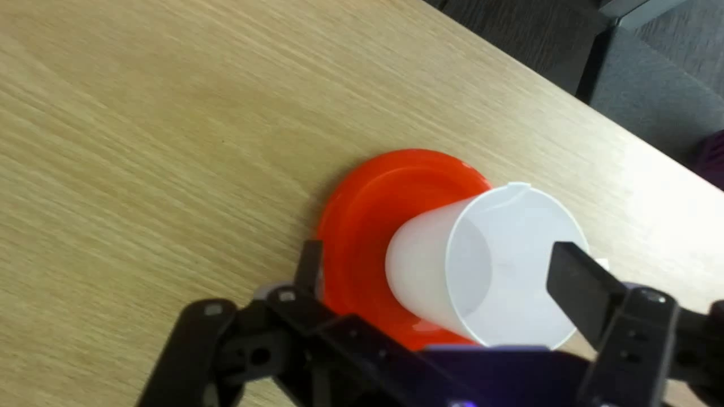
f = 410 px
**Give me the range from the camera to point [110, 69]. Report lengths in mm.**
About 228 mm

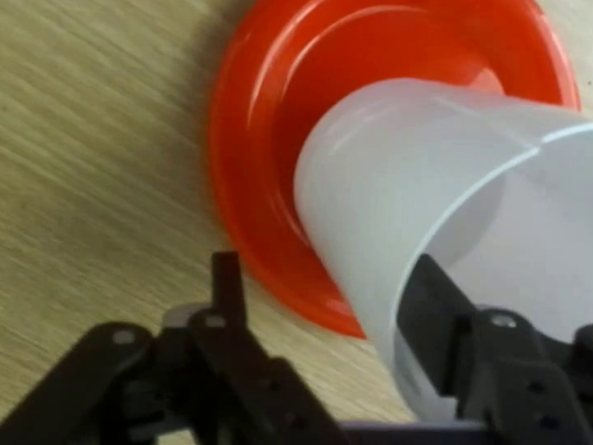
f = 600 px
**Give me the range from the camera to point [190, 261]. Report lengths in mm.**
About 196 mm

